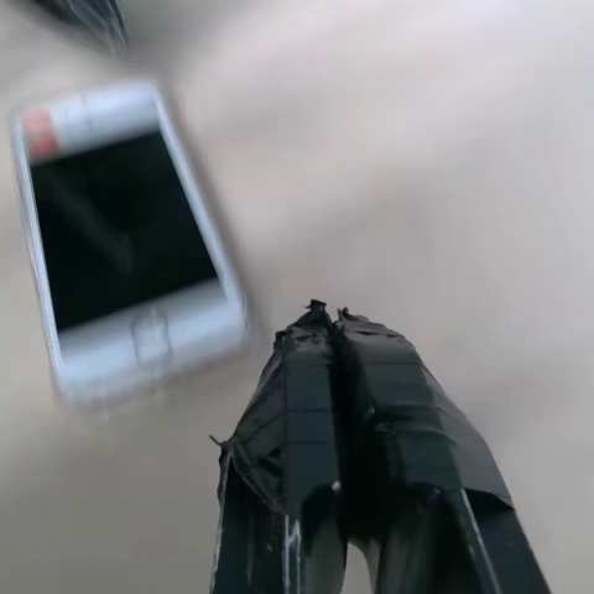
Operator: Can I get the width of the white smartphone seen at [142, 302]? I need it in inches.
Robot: 2.3 in
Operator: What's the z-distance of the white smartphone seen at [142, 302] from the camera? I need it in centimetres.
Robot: 14.9 cm
